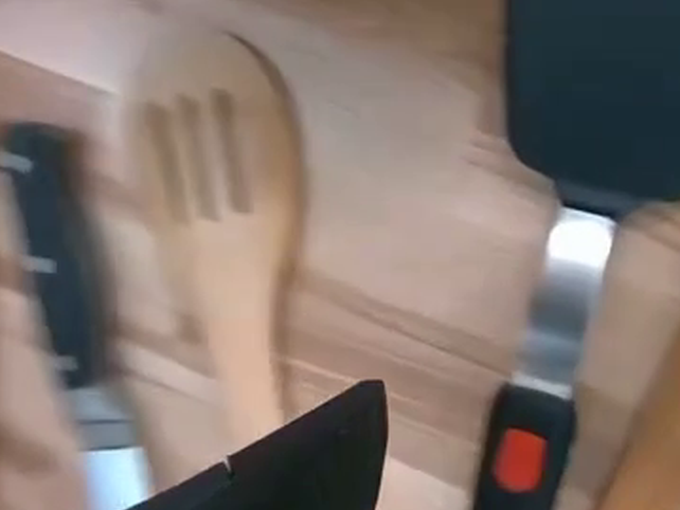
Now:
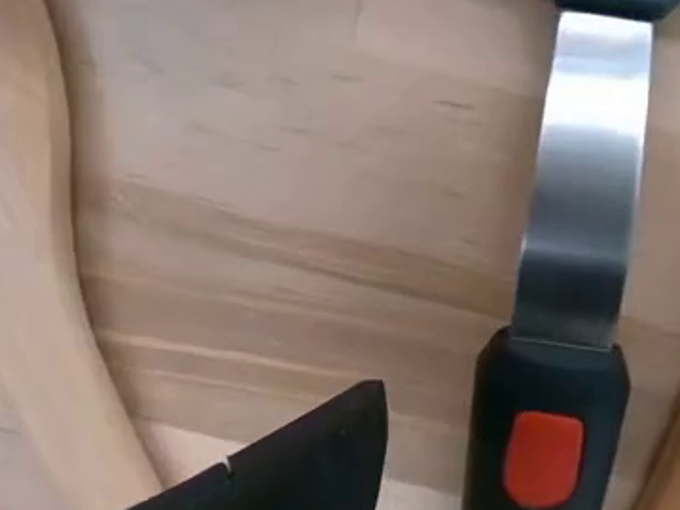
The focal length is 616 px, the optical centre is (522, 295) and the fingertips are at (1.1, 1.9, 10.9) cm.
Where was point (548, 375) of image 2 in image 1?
[528, 409]
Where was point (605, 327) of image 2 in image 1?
[565, 385]
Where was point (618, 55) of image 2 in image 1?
[591, 233]
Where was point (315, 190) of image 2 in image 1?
[417, 289]
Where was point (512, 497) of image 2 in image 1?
[499, 484]
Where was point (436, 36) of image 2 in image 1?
[499, 214]
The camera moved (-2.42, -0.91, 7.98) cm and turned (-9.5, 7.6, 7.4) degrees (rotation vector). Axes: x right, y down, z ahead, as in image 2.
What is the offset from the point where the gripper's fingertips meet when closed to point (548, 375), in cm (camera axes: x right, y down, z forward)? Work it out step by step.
Match in image 1: (528, 409)
Lens distortion: small
With the camera's turn undone = (528, 409) rotated by (9.5, -7.6, -7.4) degrees = (455, 310)
Shift in x = 455 - 548 = -93 px
Pixels from centre = 455 - 522 = -67 px
Depth = (focal length × move right - pixels from centre × move ahead) / shift = (616 × (-2.42) - (-67) × 7.98) / (-93) = (-1490.72 - (-534.66)) / (-93) = -956.06 / (-93) = 10.3 cm
Right of the camera = (x - centre x) × depth / focal length = (548 - 522) × 10.3 / 616 = 0.4 cm
Down from the camera = (y - centre y) × depth / focal length = (375 - 295) × 10.3 / 616 = 1.3 cm
Offset = (right, down, depth) - fingertips = (0.4, 1.3, 10.3) - (1.1, 1.9, 10.9) = (-0.7, -0.6, -0.6) cm
Is that point where the fingertips would close? yes
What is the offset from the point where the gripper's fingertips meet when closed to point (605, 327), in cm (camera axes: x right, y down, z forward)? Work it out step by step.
Match in image 1: (565, 385)
Lens distortion: small
With the camera's turn undone = (565, 385) rotated by (9.5, -7.6, -7.4) degrees = (488, 281)
Shift in x = 488 - 605 = -117 px
Pixels from centre = 488 - 522 = -34 px
Depth = (focal length × move right - pixels from centre × move ahead) / shift = (616 × (-2.42) - (-34) × 7.98) / (-117) = (-1490.72 - (-271.32)) / (-117) = -1219.4 / (-117) = 10.4 cm
Right of the camera = (x - centre x) × depth / focal length = (605 - 522) × 10.4 / 616 = 1.4 cm
Down from the camera = (y - centre y) × depth / focal length = (327 - 295) × 10.4 / 616 = 0.5 cm
Offset = (right, down, depth) - fingertips = (1.4, 0.5, 10.4) - (1.1, 1.9, 10.9) = (0.3, -1.4, -0.5) cm
Is that point where the fingertips would close? maybe
